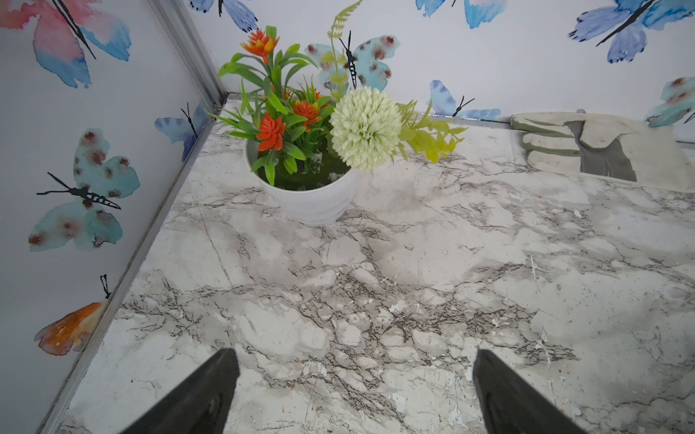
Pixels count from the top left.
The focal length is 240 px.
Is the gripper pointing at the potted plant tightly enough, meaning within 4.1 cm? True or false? false
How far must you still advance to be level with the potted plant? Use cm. 17.8 cm
